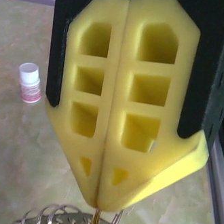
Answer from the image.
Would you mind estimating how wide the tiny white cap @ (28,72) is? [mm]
25 millimeters
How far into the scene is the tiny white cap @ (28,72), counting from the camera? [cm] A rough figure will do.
35 centimeters
